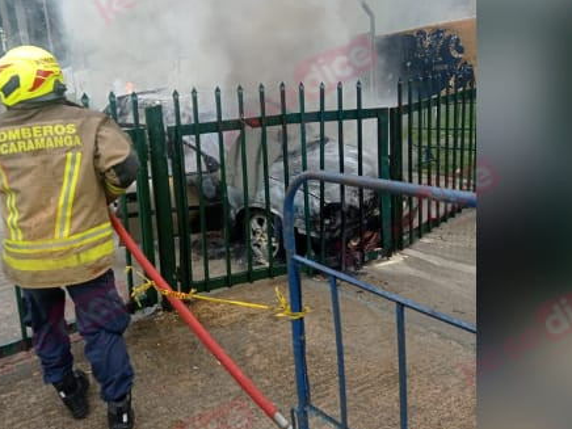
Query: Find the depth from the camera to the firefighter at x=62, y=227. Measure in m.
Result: 3.02m, roughly.
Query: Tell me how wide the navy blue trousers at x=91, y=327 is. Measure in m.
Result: Close to 0.49m.
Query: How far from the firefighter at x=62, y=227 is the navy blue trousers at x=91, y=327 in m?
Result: The distance is about 0.50m.
